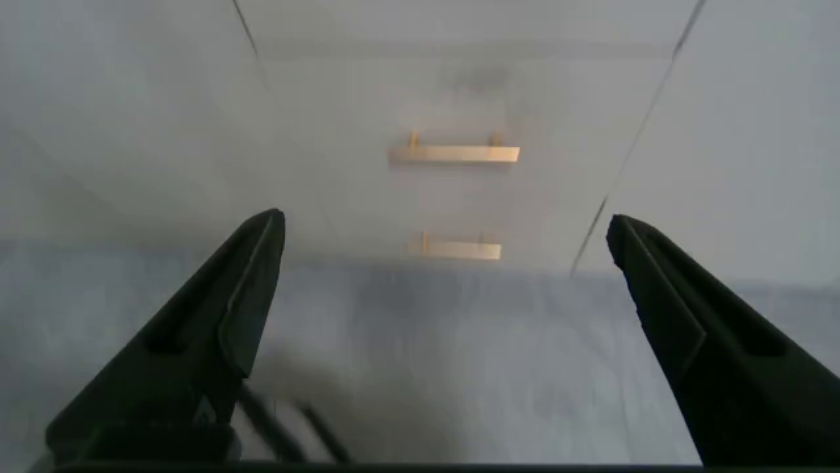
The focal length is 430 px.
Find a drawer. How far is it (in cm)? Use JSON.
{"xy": [298, 28], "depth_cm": 38.1}
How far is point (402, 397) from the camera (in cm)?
73.9
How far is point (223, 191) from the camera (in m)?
0.622
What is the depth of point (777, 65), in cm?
36.7
